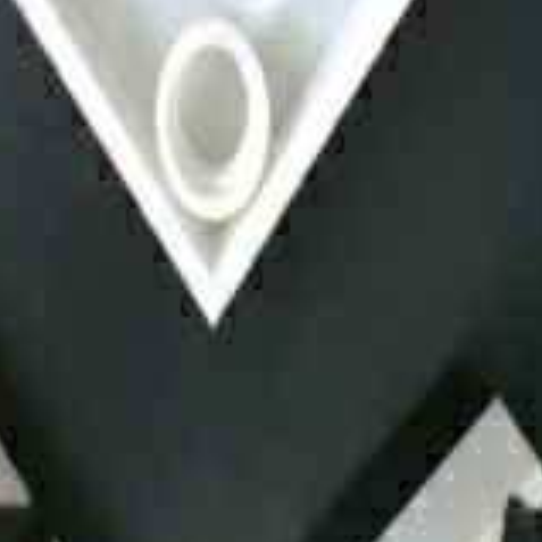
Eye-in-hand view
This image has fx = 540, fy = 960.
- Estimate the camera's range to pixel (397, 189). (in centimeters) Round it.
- ~19 cm.
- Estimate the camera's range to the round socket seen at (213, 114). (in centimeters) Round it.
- ~18 cm.
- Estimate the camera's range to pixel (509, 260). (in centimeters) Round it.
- ~20 cm.
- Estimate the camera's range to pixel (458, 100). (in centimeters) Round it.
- ~19 cm.
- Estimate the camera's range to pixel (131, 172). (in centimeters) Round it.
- ~16 cm.
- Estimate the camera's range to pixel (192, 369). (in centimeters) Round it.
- ~19 cm.
